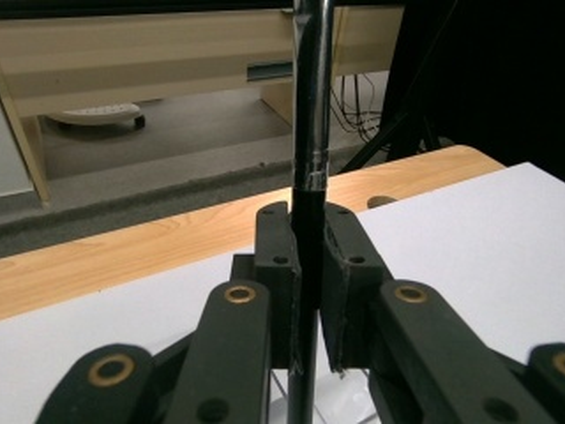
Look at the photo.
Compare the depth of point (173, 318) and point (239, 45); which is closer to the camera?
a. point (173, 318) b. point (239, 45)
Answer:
a
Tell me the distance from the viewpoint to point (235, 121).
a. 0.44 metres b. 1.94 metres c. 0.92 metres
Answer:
b
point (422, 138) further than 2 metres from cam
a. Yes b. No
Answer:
b
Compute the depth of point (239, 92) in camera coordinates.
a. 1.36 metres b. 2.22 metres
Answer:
b
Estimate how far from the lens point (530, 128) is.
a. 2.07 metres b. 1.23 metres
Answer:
b
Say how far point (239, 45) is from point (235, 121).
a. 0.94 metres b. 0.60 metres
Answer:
b
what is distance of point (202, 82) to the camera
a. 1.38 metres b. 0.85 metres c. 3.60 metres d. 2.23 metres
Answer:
a
